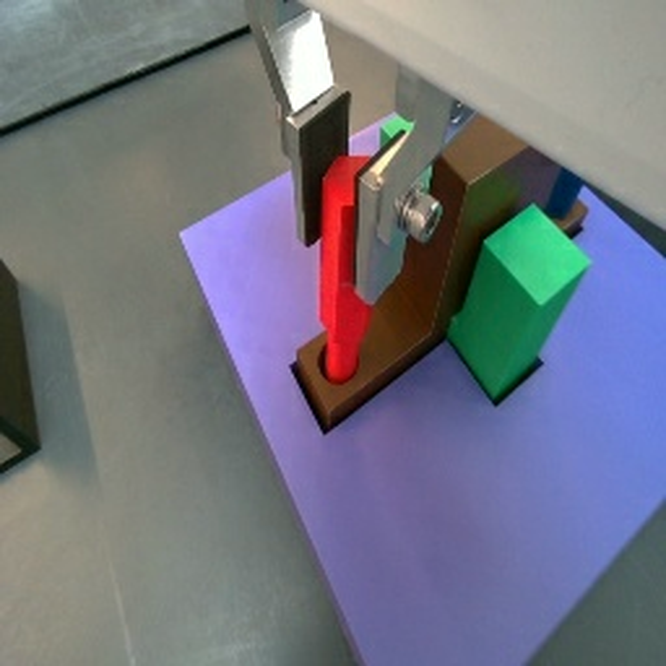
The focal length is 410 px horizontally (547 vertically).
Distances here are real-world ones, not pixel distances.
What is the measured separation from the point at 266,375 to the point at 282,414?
1.8 cm

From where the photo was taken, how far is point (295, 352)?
0.208 metres

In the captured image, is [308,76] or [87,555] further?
[87,555]

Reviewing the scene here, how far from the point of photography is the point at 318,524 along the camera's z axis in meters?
0.172

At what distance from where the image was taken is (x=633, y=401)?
0.630 feet

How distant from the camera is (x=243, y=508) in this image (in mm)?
229

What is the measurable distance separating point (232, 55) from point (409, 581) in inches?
16.40

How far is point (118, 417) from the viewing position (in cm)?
25.4

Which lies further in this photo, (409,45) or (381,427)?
(381,427)

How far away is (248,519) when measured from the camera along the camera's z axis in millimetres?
227

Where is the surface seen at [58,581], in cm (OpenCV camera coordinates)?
(-14.3, 10.0, 21.5)

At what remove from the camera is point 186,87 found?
15.86 inches

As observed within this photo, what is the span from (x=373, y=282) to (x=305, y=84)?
2.13 inches

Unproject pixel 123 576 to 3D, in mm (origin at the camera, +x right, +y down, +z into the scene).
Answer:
(-108, 98, 215)

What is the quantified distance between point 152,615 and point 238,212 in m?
0.175

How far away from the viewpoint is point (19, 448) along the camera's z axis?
238 mm

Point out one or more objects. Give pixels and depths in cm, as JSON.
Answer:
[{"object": "long brown strip", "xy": [352, 391], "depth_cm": 18.9}]

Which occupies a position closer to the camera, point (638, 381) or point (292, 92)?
point (292, 92)
